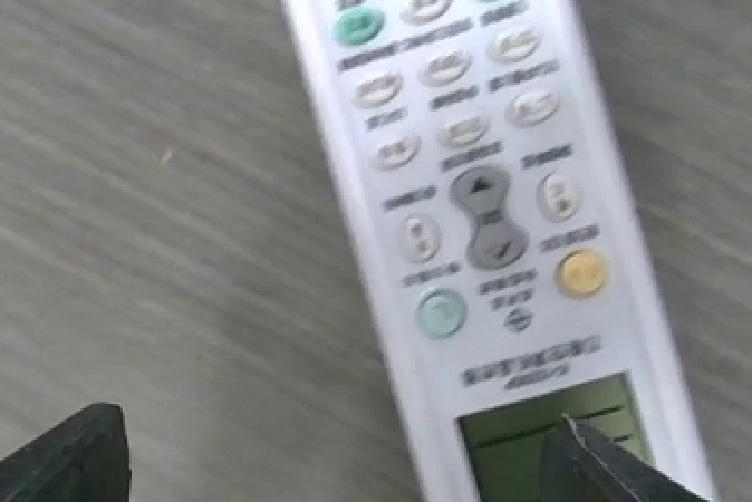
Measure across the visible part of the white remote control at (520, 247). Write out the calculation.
True size ≈ 4.8 cm
Edge pixels: (368, 291), (636, 215)
Size in pixels = √((636 - 368)² + (291 - 215)²) = 279 px
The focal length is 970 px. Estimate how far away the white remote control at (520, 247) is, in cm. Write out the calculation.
Depth = focal length · true size / size in pixels = 970 · 4.8 / 279 = 16.7 cm
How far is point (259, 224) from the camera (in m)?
0.197
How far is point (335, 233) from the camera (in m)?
0.195
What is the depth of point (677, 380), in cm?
16.5
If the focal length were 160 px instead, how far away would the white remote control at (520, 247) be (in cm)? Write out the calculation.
Depth = focal length · true size / size in pixels = 160 · 4.8 / 279 = 2.8 cm
